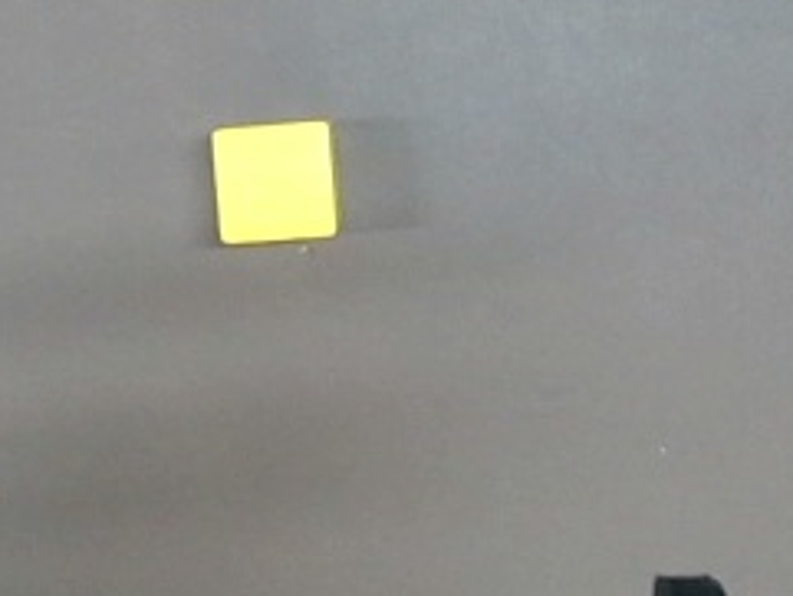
**Question:** Looking at the picture, what's the actual width of the yellow block, in mm? Digits only.
**Answer:** 50

